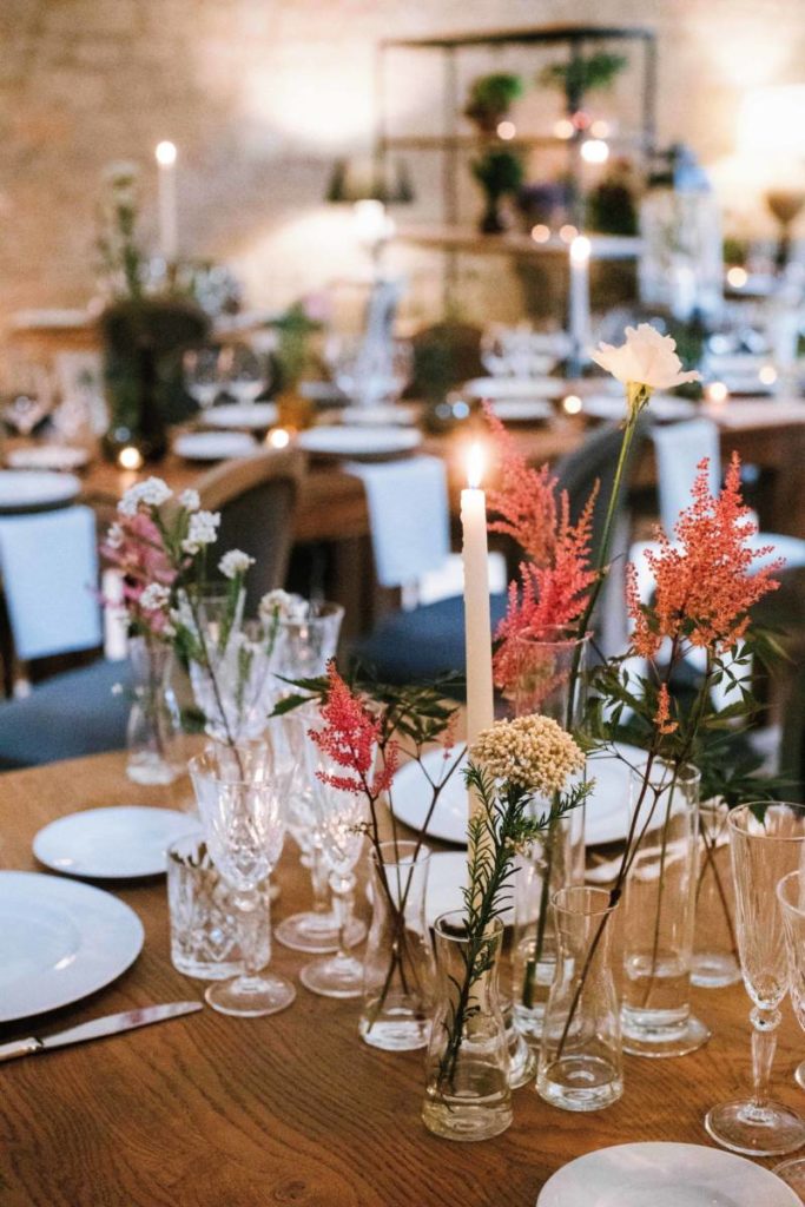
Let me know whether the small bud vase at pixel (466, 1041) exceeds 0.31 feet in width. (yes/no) no
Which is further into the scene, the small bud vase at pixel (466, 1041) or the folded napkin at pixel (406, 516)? the folded napkin
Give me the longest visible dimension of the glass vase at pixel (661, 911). 0.6 feet
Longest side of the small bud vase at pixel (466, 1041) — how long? 0.5 feet
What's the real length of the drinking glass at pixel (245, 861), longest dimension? 0.6 feet
